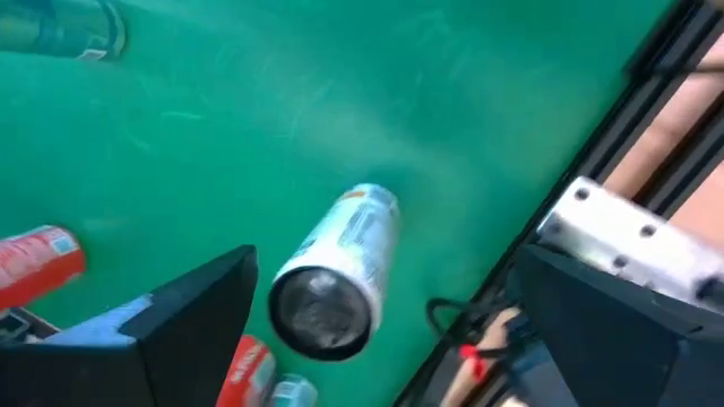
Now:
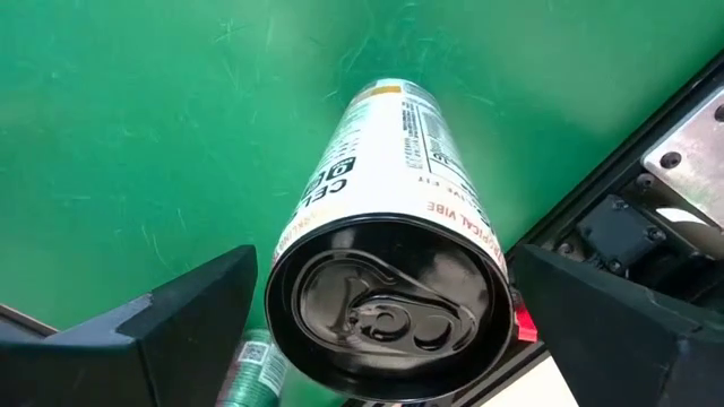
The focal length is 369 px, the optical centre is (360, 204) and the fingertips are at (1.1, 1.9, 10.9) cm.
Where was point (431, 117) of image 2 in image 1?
[373, 215]
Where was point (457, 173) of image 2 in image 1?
[363, 249]
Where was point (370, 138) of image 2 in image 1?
[327, 229]
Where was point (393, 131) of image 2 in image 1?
[340, 226]
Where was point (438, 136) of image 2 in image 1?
[369, 227]
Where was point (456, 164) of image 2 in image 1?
[369, 243]
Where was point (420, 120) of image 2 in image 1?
[362, 218]
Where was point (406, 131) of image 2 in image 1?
[347, 226]
